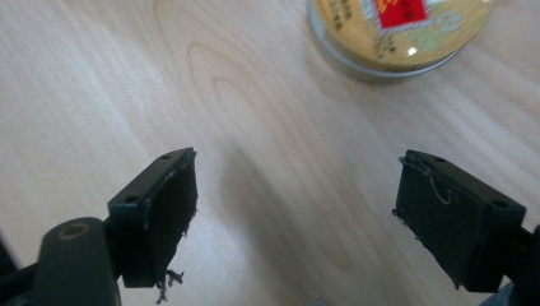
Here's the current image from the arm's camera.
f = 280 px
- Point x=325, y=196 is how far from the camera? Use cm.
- 12 centimeters.
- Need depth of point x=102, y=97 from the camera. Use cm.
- 13 centimeters.
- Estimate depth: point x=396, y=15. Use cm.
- 10 centimeters.
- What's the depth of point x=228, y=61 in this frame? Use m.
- 0.13 meters.
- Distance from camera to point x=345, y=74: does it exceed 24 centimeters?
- No.
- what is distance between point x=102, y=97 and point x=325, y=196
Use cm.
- 11 centimeters.
